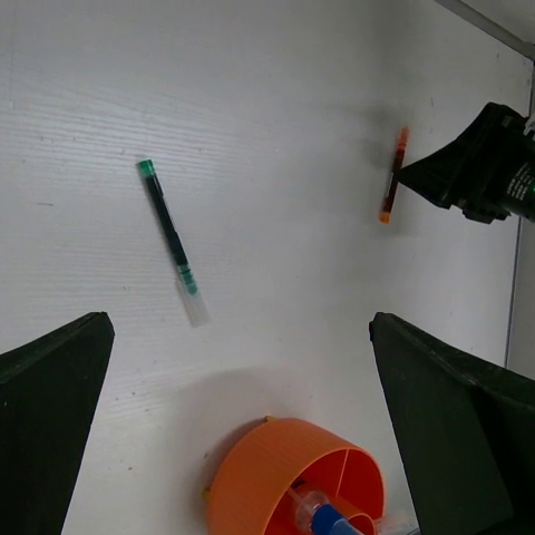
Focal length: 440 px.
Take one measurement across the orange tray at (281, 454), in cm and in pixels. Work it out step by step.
Actual size ≈ 15.1 cm
Opposite edges: (215, 477), (381, 477)
Size in pixels = 381 - 215 = 166 px
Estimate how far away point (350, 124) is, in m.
0.455
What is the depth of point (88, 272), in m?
0.315
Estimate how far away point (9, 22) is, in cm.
27.1
